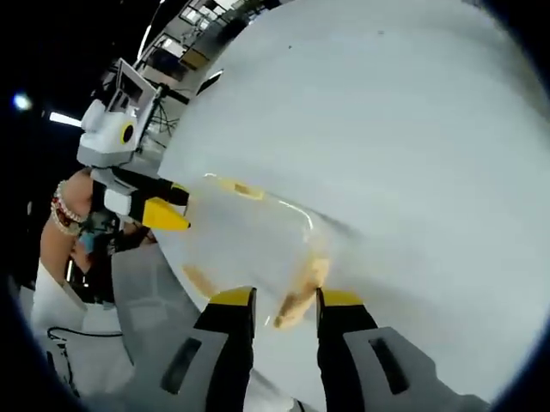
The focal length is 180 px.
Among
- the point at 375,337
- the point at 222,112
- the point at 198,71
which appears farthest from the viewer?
the point at 198,71

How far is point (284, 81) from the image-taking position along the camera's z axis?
0.879 feet

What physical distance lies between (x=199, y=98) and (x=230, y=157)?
423 mm

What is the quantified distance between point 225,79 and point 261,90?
0.793 ft

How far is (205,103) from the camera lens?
457 millimetres

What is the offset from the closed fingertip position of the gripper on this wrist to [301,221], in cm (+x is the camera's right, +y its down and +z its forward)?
(1.1, -4.1, 7.3)

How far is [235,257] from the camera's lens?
0.25 meters

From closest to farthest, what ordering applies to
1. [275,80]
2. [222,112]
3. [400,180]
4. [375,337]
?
1. [375,337]
2. [400,180]
3. [275,80]
4. [222,112]

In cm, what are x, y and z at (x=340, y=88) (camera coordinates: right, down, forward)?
(8.2, -16.5, 20.1)

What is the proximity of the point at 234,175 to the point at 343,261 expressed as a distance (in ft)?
0.69

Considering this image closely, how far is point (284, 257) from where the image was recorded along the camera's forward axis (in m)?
0.20

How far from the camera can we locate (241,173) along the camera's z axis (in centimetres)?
27.4

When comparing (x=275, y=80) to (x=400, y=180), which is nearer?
(x=400, y=180)

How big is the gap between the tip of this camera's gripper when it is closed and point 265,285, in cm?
9.7

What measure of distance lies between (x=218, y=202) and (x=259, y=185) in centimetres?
9.2

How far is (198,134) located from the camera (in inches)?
16.50

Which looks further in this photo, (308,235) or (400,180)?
(308,235)

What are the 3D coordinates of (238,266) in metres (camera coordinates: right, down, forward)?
(-0.060, 0.081, 0.242)

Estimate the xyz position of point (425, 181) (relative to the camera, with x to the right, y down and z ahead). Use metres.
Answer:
(0.136, -0.026, 0.130)

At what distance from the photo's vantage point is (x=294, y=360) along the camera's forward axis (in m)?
0.16

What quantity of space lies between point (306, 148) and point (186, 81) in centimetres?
520.6

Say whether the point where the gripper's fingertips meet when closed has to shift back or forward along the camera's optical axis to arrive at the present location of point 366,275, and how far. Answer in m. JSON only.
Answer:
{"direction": "forward", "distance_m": 0.021}

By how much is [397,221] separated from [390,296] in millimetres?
70

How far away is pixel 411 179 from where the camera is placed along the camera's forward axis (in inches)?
5.49

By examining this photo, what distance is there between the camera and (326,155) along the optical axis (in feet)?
0.65

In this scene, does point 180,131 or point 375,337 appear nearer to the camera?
point 375,337

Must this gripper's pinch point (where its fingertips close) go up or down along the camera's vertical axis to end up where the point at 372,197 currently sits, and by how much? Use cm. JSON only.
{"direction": "up", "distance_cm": 6.6}
